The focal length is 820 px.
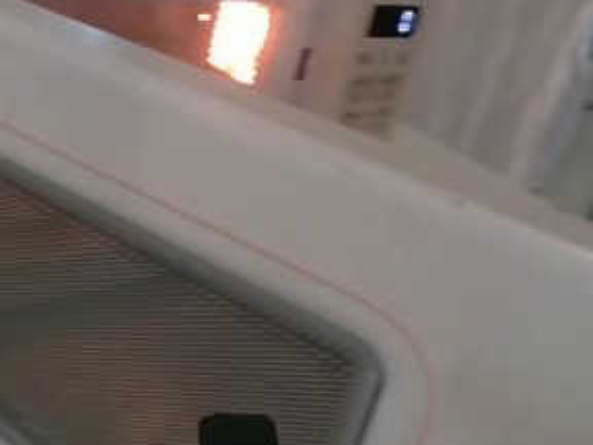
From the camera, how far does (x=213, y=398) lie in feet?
0.933

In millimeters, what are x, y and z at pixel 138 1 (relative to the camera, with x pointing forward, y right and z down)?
(452, -90, -126)

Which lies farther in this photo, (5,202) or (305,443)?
(5,202)

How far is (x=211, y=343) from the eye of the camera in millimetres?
277

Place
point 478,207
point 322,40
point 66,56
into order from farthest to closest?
point 322,40 → point 66,56 → point 478,207

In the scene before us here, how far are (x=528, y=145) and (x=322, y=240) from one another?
1.373 metres

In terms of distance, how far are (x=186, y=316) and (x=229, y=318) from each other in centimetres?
1.9

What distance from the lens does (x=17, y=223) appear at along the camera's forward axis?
305mm

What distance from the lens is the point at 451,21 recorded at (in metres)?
1.215

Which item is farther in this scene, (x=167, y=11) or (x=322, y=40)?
(x=322, y=40)

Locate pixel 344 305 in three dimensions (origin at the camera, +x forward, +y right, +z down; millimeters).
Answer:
(242, 13, 24)

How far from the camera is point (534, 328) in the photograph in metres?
0.219

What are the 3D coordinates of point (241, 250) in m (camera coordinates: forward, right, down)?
(0.254, -0.017, 0.008)

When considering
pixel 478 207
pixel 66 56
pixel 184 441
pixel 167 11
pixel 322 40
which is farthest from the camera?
pixel 322 40

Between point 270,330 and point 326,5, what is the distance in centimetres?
34.8

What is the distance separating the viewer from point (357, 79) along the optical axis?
1.904 ft

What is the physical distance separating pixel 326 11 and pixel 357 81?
0.055 meters

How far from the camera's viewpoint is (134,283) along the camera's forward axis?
0.286 m

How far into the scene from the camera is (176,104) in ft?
0.816

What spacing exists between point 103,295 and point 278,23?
0.300 m

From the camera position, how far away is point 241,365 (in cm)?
27.3

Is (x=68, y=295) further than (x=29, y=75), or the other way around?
(x=68, y=295)

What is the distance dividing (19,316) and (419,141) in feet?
2.514
